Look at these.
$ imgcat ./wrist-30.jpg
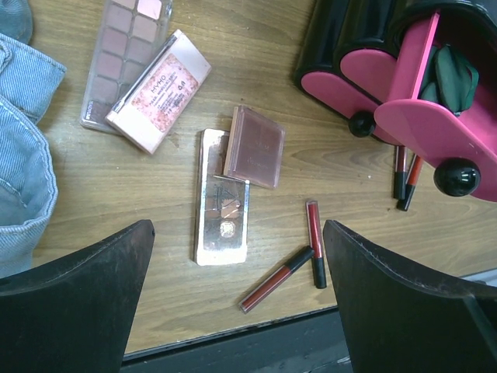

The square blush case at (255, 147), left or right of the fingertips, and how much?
Right by 1.2 cm.
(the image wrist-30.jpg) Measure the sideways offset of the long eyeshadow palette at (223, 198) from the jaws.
Left by 2.0 cm.
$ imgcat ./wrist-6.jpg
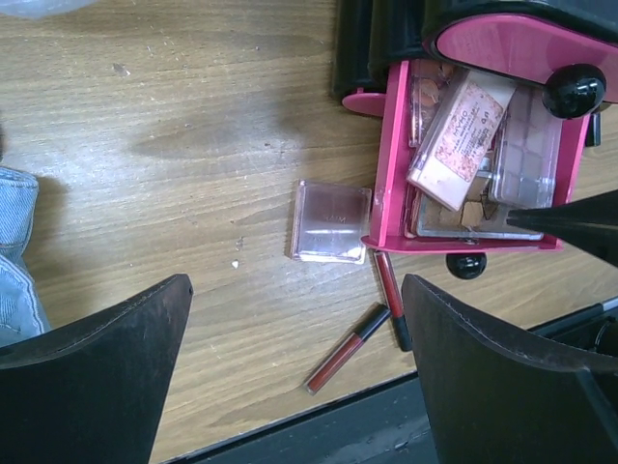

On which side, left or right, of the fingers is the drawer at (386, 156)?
Right.
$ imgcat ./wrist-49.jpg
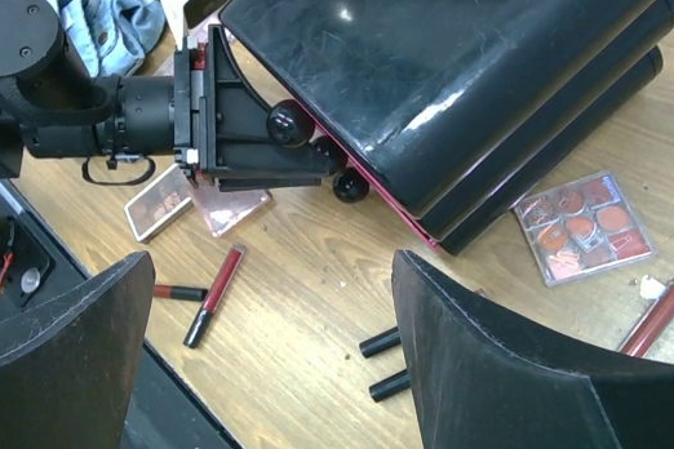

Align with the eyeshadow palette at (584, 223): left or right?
Right.
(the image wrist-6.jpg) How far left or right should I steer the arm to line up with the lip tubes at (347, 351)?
Right by 3.9 cm.
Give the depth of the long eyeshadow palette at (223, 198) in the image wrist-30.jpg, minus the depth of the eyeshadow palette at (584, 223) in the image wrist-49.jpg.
-6.2 cm.
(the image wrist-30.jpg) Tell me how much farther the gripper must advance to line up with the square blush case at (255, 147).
About 14.2 cm.
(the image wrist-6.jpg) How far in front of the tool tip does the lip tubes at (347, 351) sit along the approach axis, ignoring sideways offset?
About 5.8 cm.
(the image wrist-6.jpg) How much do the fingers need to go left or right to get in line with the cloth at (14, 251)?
Left by 17.5 cm.
